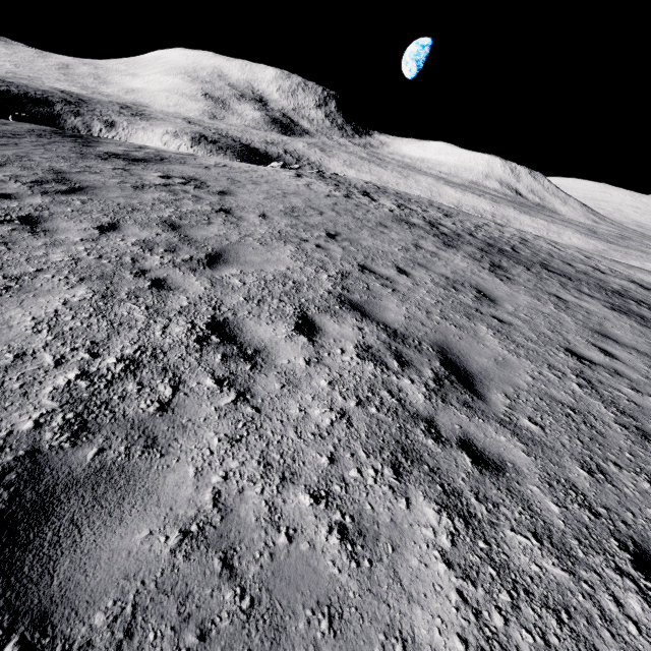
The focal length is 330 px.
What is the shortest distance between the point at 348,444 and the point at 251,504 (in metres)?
0.88

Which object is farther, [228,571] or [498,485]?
[498,485]

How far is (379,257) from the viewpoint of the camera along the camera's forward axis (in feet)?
26.4

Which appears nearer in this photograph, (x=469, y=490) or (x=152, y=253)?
(x=469, y=490)

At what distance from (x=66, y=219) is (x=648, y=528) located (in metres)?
8.19

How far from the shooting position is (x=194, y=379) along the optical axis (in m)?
2.85

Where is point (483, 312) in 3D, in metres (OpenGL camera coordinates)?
(3.08, 0.25, -6.33)

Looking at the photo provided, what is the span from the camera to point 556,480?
9.11 ft

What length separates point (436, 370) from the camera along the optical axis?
390cm

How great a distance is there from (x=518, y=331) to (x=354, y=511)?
5.14m

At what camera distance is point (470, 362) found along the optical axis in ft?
14.2

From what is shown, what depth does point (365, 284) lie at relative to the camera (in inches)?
238

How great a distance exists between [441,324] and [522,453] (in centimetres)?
254

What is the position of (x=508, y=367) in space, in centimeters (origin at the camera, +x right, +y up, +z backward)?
(250, -58, -446)

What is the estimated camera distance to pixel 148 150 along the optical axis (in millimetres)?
14641

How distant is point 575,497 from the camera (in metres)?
2.65

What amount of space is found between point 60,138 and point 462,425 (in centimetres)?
1586

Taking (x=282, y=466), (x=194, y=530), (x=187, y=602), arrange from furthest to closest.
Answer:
(x=282, y=466) → (x=194, y=530) → (x=187, y=602)

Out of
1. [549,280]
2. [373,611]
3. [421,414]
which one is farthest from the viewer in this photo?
[549,280]

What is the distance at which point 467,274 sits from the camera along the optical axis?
28.6ft

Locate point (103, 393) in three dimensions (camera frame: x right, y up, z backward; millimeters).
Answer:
(-1715, -522, -2512)

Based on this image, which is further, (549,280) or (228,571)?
(549,280)

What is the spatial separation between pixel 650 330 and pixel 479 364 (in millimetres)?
7305
